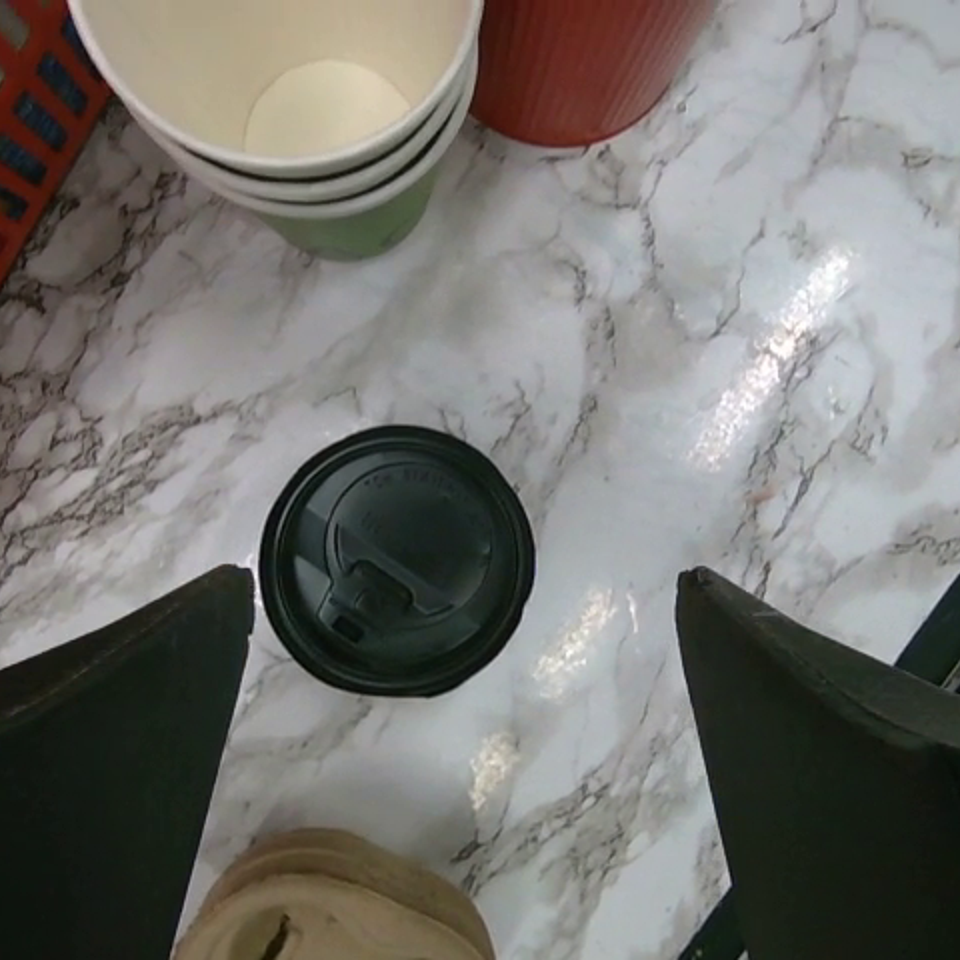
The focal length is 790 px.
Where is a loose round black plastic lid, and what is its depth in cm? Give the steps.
Location: (397, 561)
Edges: (259, 562), (535, 562)
Size in the image = 535 - 259 = 276 px
Actual size: about 9.4 cm
Distance = focal length * actual size / size in the image = 790 * 9.4 / 276 = 26.9 cm
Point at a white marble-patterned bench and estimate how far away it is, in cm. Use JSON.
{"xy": [811, 301], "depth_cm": 32.2}
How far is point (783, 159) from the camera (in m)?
0.319
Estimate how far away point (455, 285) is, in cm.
31.0
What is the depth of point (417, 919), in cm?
24.7
